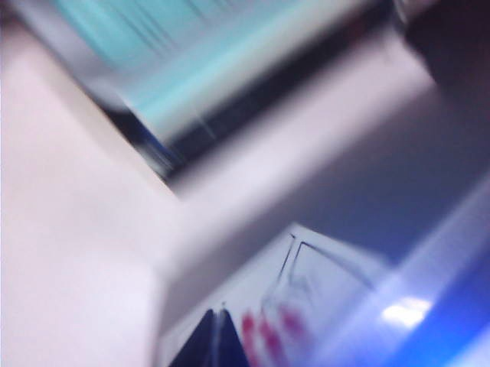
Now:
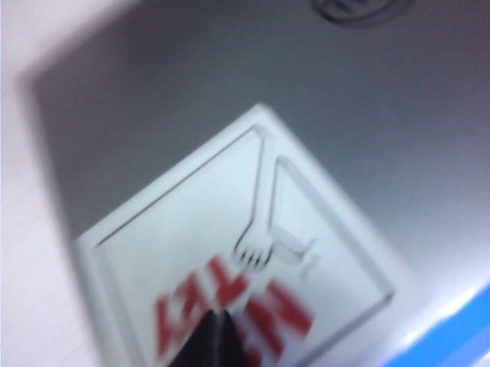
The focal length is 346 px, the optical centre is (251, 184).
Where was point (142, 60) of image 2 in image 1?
[249, 252]
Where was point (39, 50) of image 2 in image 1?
[173, 247]
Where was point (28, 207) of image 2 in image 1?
out of view
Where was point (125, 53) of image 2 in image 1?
[237, 248]
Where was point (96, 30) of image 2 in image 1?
[218, 235]
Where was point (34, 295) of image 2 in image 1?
out of view
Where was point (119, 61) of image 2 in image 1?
[233, 254]
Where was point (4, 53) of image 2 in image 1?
[149, 251]
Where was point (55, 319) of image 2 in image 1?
out of view
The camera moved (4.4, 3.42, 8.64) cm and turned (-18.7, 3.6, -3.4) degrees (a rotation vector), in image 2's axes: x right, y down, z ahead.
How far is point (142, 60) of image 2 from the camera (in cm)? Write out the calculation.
Match in image 1: (249, 252)
Lens distortion: small
Without the rotation = (249, 252) rotated by (18.7, -3.6, 3.4) degrees = (227, 137)
Parallax in x = 227 - 142 = 85 px
Pixels from centre = 227 - 251 = -24 px
Depth = (focal length · move right - pixels from centre · move ahead) / parallax = (346 · 4.4 - (-24) · 8.64) / 85 = (1522.4 - (-207.36)) / 85 = 1729.76 / 85 = 20.4 cm
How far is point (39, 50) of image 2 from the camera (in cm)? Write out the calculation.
Match in image 1: (173, 247)
Lens distortion: small
Without the rotation = (173, 247) rotated by (18.7, -3.6, 3.4) degrees = (150, 128)
Parallax in x = 150 - 39 = 111 px
Pixels from centre = 150 - 251 = -101 px
Depth = (focal length · move right - pixels from centre · move ahead) / parallax = (346 · 4.4 - (-101) · 8.64) / 111 = (1522.4 - (-872.64)) / 111 = 2395.04 / 111 = 21.6 cm
